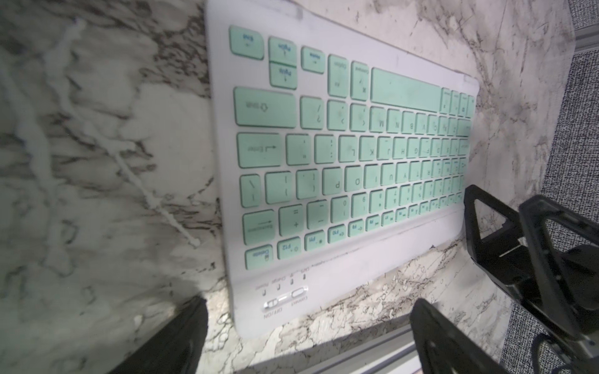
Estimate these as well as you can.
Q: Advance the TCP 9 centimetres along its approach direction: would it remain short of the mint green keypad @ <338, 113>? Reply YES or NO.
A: NO.
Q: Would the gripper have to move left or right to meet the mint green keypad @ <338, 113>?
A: Right.
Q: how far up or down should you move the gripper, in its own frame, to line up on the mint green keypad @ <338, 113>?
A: Up: 7.1 centimetres.
